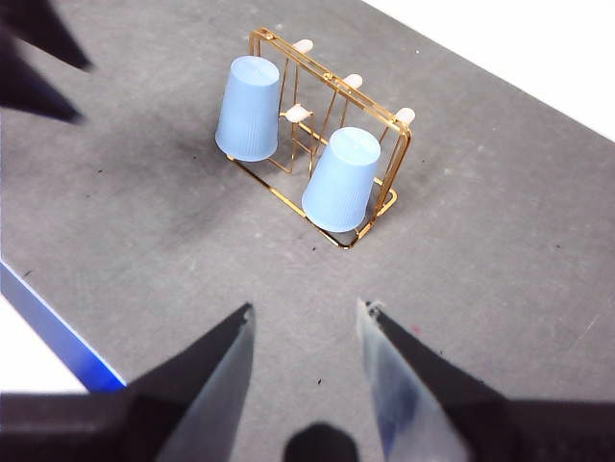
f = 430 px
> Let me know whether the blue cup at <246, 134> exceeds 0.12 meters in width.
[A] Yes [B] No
B
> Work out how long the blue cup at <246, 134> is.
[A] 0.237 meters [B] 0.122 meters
B
